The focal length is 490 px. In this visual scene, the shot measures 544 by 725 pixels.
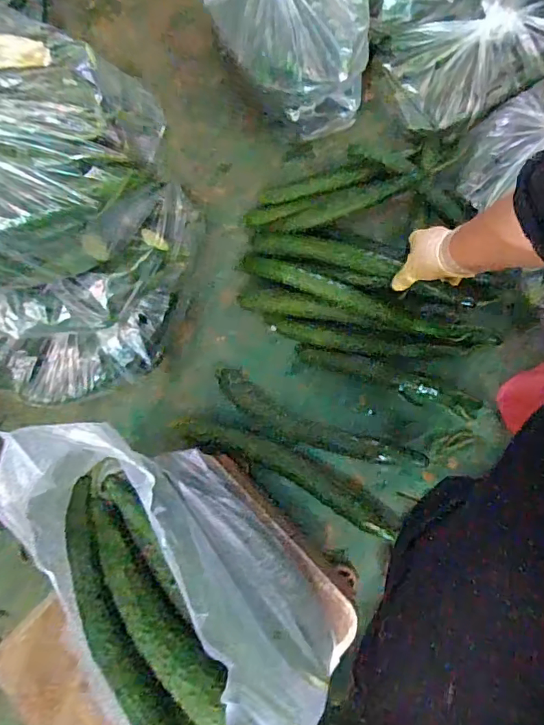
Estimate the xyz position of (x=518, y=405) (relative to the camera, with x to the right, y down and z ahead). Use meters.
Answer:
(0.375, 0.062, 0.668)

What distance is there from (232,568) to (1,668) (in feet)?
1.10

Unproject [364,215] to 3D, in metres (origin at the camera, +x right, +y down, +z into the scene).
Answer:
(0.153, -0.231, 0.719)

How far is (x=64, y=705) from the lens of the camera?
65.9cm

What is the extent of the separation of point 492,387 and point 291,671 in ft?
1.46

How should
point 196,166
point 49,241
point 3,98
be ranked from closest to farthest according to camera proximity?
1. point 3,98
2. point 49,241
3. point 196,166

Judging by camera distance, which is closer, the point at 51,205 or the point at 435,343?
the point at 51,205

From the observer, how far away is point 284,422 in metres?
0.73

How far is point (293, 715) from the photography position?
0.44 m

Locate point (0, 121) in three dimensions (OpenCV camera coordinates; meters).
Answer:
(-0.213, -0.204, 0.442)

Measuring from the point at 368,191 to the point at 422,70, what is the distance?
233mm

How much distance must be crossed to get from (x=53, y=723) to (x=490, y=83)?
1.04 metres

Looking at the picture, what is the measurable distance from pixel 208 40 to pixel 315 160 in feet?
0.91

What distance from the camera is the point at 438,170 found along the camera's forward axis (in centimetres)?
68.7

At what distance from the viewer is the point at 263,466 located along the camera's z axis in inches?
28.48

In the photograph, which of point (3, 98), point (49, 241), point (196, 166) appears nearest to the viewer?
point (3, 98)

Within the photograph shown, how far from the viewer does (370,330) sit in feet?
2.33

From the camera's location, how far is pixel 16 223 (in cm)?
46.7

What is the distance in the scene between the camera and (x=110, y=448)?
486 millimetres

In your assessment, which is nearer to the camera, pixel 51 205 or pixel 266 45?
pixel 51 205

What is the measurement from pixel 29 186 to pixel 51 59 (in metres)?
0.12

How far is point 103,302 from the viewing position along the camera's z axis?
2.014ft

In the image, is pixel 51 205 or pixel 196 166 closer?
pixel 51 205
